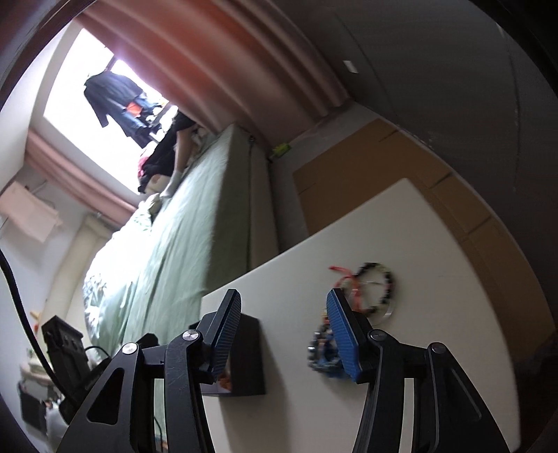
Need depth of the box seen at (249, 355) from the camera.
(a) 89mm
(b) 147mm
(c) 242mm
c
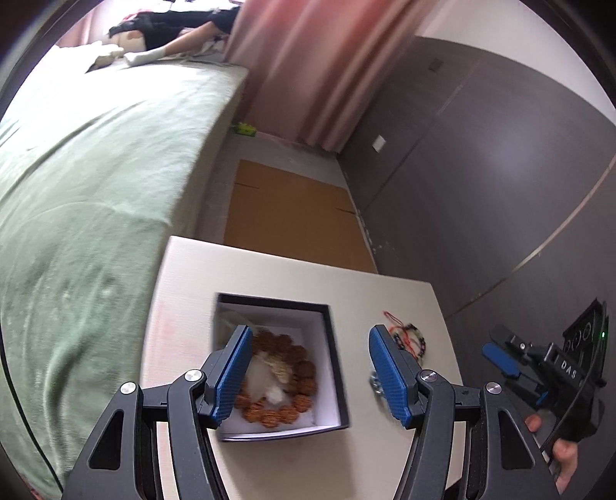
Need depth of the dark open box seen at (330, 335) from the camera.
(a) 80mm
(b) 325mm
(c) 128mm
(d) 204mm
d
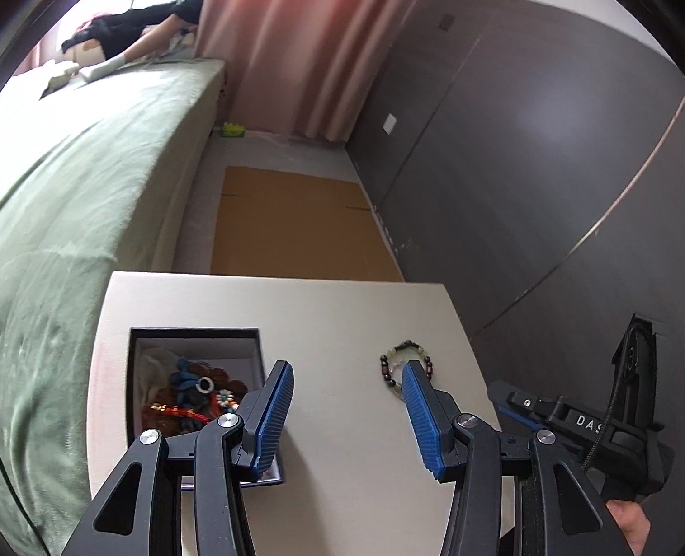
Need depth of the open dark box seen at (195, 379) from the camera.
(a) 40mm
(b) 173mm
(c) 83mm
b
